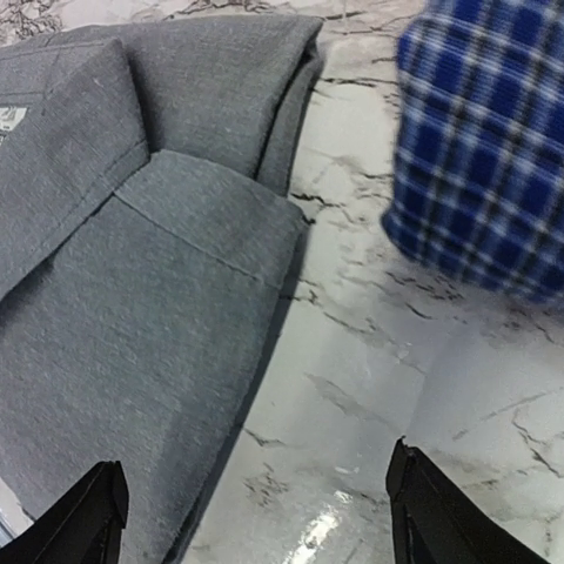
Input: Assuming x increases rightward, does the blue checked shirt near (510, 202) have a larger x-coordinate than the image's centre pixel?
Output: yes
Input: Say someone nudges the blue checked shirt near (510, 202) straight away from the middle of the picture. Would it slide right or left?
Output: right
